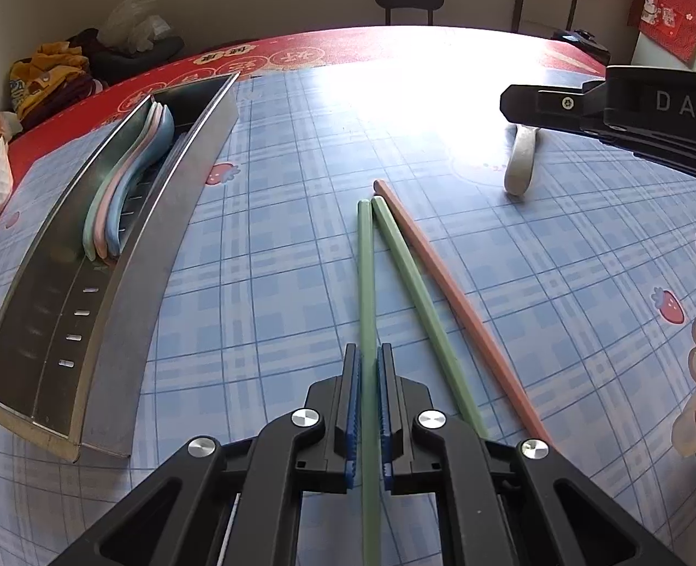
[request] Estimate, in the real 3D scene, the distance from the steel utensil tray near (x=113, y=309) to the pink chopstick near (x=452, y=298). Use millimeters. Number only.
[reply] 140
[request] At what distance from the camera does the steel utensil tray near (x=113, y=309) appear, in millimeters? Number only.
[reply] 106
[request] Distance of the green chopstick near (x=366, y=276) from the lens, in millimeters? Number only.
[reply] 150
[request] Q: distance between the green chopstick near (x=366, y=276) and the black stool near (x=408, y=0), in millimeters? Number only.
[reply] 1212
[request] What depth does the camera see the black stool near (x=408, y=0) at, in millimeters? Number only.
[reply] 848
[request] How far is point (x=111, y=213) away from point (x=205, y=319), in millimeters? Number only.
[reply] 102
